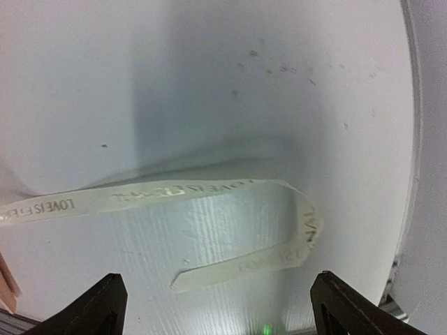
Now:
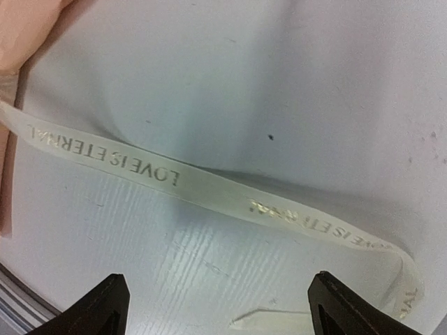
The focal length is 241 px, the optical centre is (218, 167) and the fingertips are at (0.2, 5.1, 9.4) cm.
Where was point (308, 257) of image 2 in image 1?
[187, 217]
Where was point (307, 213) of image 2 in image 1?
[157, 185]
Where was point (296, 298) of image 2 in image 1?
[200, 253]
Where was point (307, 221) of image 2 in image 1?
[161, 191]
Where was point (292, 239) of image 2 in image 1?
[163, 208]
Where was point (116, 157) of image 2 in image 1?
[38, 207]
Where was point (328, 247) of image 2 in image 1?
[197, 202]
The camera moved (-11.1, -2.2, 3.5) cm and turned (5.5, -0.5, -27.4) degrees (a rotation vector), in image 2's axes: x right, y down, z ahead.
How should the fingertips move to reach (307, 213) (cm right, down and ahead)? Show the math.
Same point in image 1: (157, 185)
Lens distortion: small
Without the rotation = (157, 185) rotated by (-5.5, 0.5, 27.4) degrees = (152, 178)
Disparity in x = 152 − 307 = -155 px
Pixels from centre = 152 − 218 = -66 px
Depth = (focal length × move right − pixels from centre × move ahead) ÷ disparity = (241 × (-11.1) − (-66) × 3.5) ÷ (-155) = (-2675.1 − (-231)) ÷ (-155) = -2444.1 ÷ (-155) = 15.8 cm
Right of the camera ≈ 6.2 cm
Down from the camera ≈ 3.2 cm
From the fingertips = (right, down, depth) − fingertips = (6.2, 3.2, 15.8) − (0.2, 5.1, 9.4) = (6.0, -1.9, 6.4) cm
Between the fingers? no
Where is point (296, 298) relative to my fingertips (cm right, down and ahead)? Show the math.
Same point in image 1: (200, 253)
Lens distortion: too large to triangulate
Depth ≈ 16.2 cm
Right of the camera ≈ 6.1 cm
Down from the camera ≈ 10.1 cm
From the fingertips = (right, down, depth) − fingertips = (6.1, 10.1, 16.2) − (0.2, 5.1, 9.4) = (5.9, 5.0, 6.8) cm
Between the fingers? no
